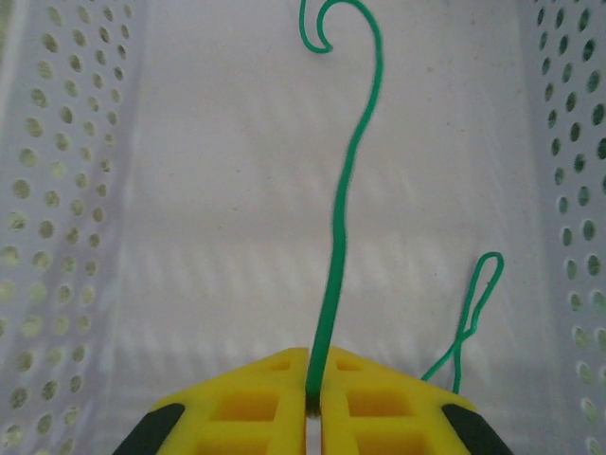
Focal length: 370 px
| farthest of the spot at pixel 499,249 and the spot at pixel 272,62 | the spot at pixel 272,62 |
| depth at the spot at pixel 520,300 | 180mm |
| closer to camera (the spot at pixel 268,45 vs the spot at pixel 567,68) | the spot at pixel 567,68 |
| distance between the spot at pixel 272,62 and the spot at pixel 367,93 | 64mm |
